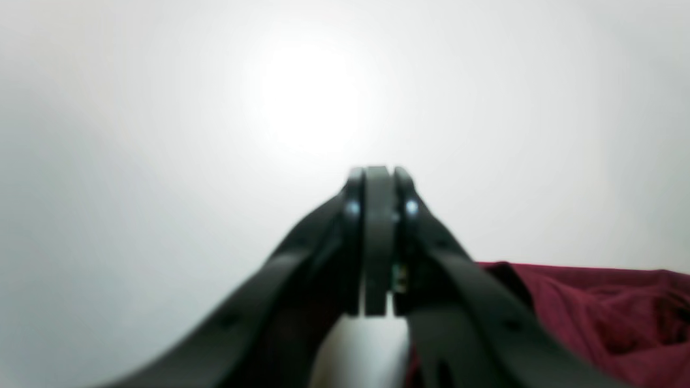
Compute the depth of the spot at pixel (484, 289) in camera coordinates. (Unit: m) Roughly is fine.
0.07 m

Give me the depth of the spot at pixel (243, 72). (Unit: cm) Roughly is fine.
19 cm

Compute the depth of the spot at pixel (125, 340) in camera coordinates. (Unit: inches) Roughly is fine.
6 in

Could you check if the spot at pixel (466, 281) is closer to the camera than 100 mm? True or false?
True

